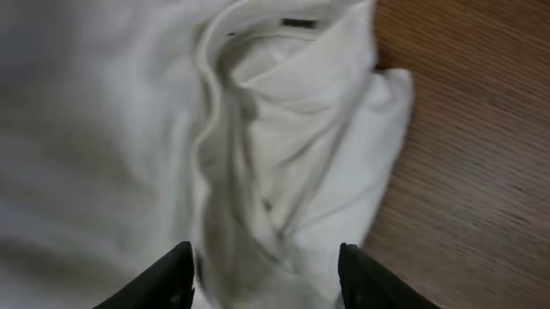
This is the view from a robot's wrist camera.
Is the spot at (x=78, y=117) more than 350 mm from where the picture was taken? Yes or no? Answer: no
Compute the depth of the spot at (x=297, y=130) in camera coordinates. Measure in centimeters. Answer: approximately 14 cm
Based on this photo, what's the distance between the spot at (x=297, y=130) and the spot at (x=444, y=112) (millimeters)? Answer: approximately 75 mm
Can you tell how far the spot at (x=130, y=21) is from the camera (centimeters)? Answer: approximately 13 cm
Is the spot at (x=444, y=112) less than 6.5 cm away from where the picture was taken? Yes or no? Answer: no
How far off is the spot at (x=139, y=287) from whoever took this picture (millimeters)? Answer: approximately 62 mm
